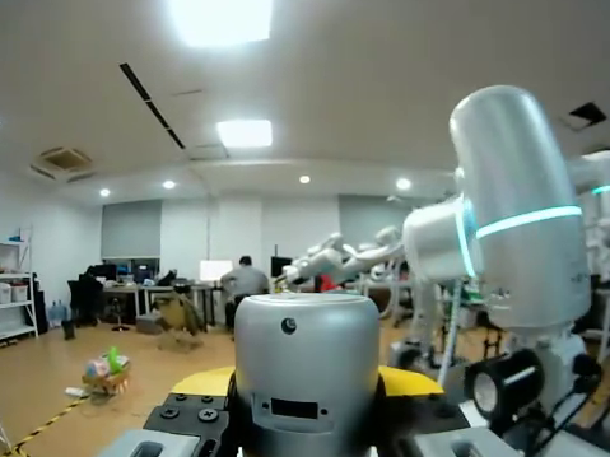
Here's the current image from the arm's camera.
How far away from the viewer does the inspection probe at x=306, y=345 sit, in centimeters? Depth: 6.8 cm.
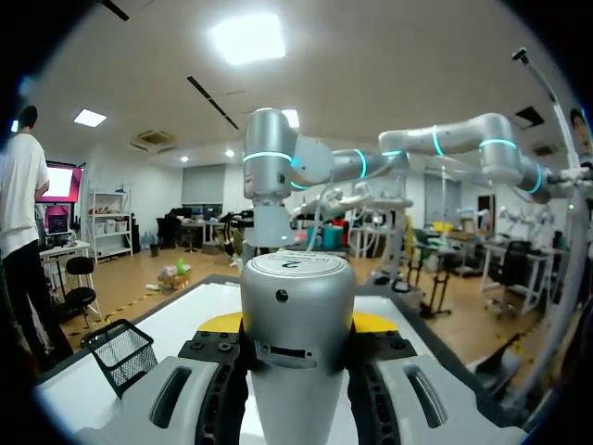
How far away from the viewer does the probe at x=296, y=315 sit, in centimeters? Depth: 6.7 cm.
